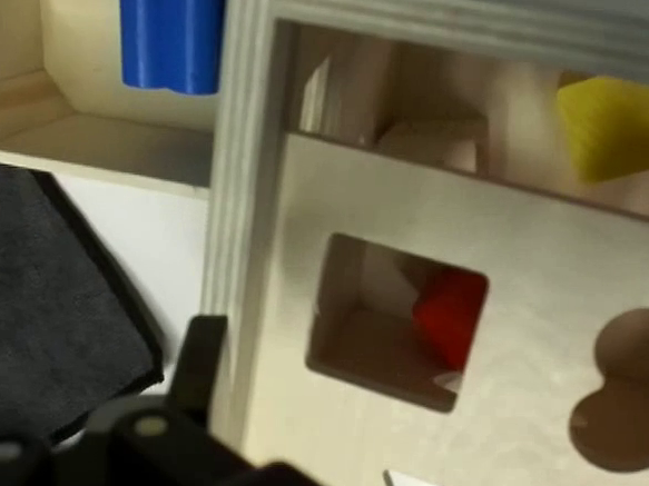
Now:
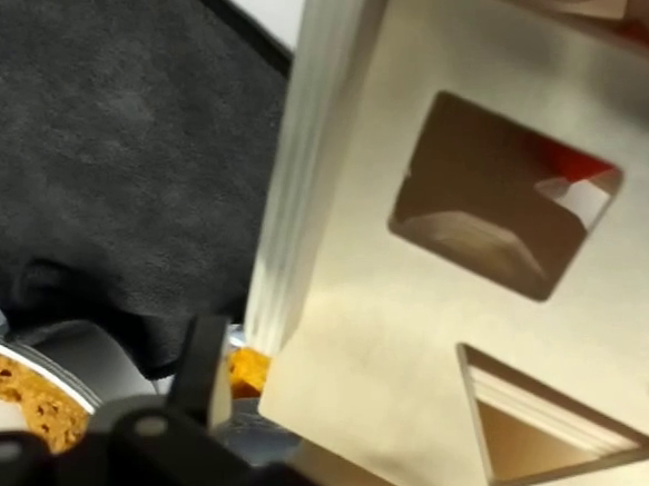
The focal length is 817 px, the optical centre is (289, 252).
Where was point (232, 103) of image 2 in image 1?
[44, 276]
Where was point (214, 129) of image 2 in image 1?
[21, 293]
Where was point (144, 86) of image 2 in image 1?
out of view
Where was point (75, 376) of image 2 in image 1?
out of view
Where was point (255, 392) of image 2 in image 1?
out of view
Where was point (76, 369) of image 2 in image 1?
out of view
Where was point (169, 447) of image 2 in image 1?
on the gripper
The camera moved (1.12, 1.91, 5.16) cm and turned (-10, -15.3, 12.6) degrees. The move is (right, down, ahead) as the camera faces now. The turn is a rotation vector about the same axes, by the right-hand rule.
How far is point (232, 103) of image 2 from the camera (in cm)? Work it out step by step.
Match in image 1: (44, 276)
Lens distortion: small
With the camera's turn undone = (44, 276) rotated by (10, 15.3, -12.6) degrees = (262, 163)
Disparity in y = 163 - 103 = 60 px
Pixels from centre = 163 - 252 = -89 px
Depth = (focal length * move down - pixels from centre * move ahead) / disparity = (817 * 1.91 - (-89) * 5.16) / 60 = (1560.47 - (-459.24)) / 60 = 2019.71 / 60 = 33.7 cm
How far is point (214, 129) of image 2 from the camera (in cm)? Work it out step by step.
Match in image 1: (21, 293)
Lens distortion: small
With the camera's turn undone = (21, 293) rotated by (10, 15.3, -12.6) degrees = (246, 183)
Disparity in y = 183 - 129 = 54 px
Pixels from centre = 183 - 252 = -69 px
Depth = (focal length * move down - pixels from centre * move ahead) / disparity = (817 * 1.91 - (-69) * 5.16) / 54 = (1560.47 - (-356.04)) / 54 = 1916.51 / 54 = 35.5 cm
